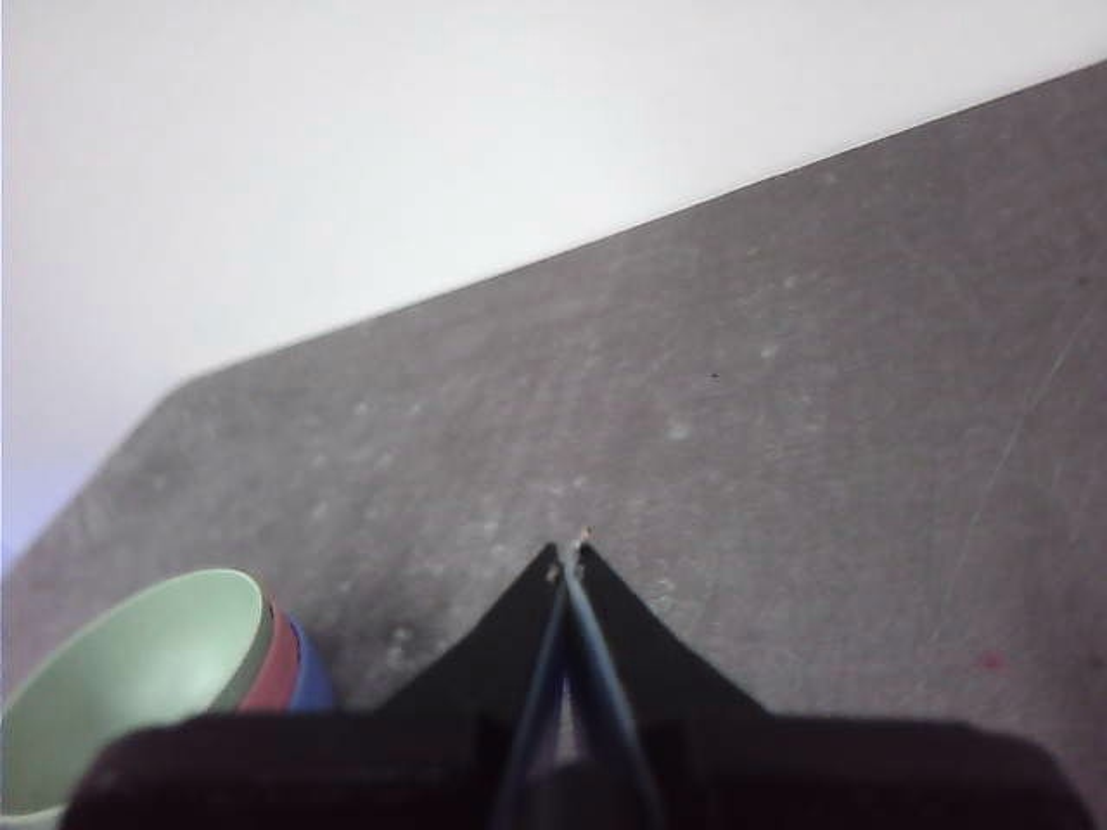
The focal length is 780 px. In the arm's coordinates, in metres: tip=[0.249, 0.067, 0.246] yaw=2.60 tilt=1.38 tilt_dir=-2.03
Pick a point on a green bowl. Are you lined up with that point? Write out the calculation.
Green bowl: pixel (179, 652)
Going straight down, the gripper lands: below the image
Gap right in the image ≈ -0.316 m
Gap up in the image ≈ 0.210 m
Image right, in the arm's axes = (cos(yaw), sin(yaw)) = (cos(2.60), sin(2.60)) = (-0.857, 0.516)
Image up, in the arm's axes = (-sin(yaw), cos(yaw)) = (-0.516, -0.857)
Move = gap right × image right + gap up × image up = -0.316 × (-0.857, 0.516) + 0.210 × (-0.516, -0.857) = (0.162, -0.343) m
Target = tip + move = (0.249, 0.067) + (0.162, -0.343) = (0.411, -0.276) m
Length of the move = √(0.162² + (-0.343)²) = 0.379 m
Lined up (within 0.02 m)? 0.379 ≥ 0.02, so no
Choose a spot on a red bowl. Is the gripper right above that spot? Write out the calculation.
Red bowl: pixel (270, 692)
Going straight down, the gripper lands: below the image
Gap right in the image ≈ -0.214 m
Gap up in the image ≈ 0.140 m
Image right, in the arm's axes = (cos(yaw), sin(yaw)) = (cos(2.60), sin(2.60)) = (-0.857, 0.516)
Image up, in the arm's axes = (-sin(yaw), cos(yaw)) = (-0.516, -0.857)
Move = gap right × image right + gap up × image up = -0.214 × (-0.857, 0.516) + 0.140 × (-0.516, -0.857) = (0.111, -0.230) m
Target = tip + move = (0.249, 0.067) + (0.111, -0.230) = (0.360, -0.163) m
Length of the move = √(0.111² + (-0.230)²) = 0.255 m
Lined up (within 0.02 m)? 0.255 ≥ 0.02, so no
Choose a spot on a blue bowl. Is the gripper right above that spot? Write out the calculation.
Blue bowl: pixel (313, 692)
Going straight down, the gripper lands: below the image
Gap right in the image ≈ -0.210 m
Gap up in the image ≈ 0.155 m
Image right, in the arm's axes = (cos(yaw), sin(yaw)) = (cos(2.60), sin(2.60)) = (-0.857, 0.516)
Image up, in the arm's axes = (-sin(yaw), cos(yaw)) = (-0.516, -0.857)
Move = gap right × image right + gap up × image up = -0.210 × (-0.857, 0.516) + 0.155 × (-0.516, -0.857) = (0.100, -0.241) m
Target = tip + move = (0.249, 0.067) + (0.100, -0.241) = (0.349, -0.174) m
Length of the move = √(0.100² + (-0.241)²) = 0.261 m
Lined up (within 0.02 m)? 0.261 ≥ 0.02, so no
